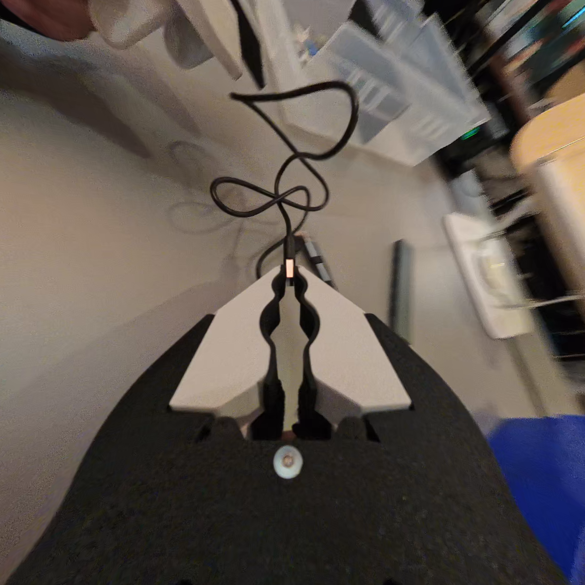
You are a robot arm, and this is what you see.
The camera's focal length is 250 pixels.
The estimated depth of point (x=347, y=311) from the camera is 0.096 m.
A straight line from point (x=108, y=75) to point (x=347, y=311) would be 0.262 m long.
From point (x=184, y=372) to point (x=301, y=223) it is 0.200 m.
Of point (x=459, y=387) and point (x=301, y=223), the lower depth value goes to point (x=301, y=223).
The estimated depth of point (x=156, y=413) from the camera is 0.062 m.
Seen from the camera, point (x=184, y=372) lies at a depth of 0.073 m.
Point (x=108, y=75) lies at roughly 0.192 m from the camera.
